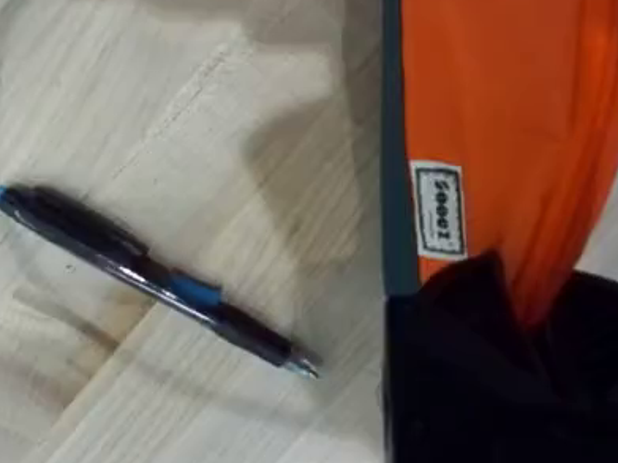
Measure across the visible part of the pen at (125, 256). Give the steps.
True span ≈ 14.3 cm
Edges: (0, 186), (313, 361)
Span in pixels = sqrt((313 - 0)^2 + (361 - 186)^2) = 359 px
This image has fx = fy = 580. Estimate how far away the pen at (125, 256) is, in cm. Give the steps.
Depth = focal length * true span / span in pixels = 580 * 14.3 / 359 = 23.1 cm
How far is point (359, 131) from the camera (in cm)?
23.7
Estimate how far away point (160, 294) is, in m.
0.236
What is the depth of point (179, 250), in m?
0.238
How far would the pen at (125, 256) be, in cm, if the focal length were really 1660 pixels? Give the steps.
Depth = focal length * true span / span in pixels = 1660 * 14.3 / 359 = 66.1 cm
